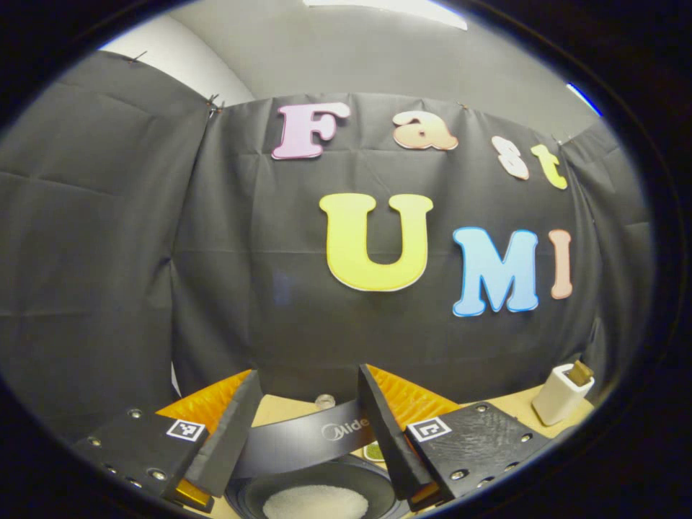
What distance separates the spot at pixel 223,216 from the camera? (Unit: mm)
740
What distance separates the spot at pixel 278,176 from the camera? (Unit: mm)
768
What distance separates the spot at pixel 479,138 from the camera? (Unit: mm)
768
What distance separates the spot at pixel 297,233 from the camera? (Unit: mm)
730
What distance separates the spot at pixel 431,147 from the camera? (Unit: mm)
765
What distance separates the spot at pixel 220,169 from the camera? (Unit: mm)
779
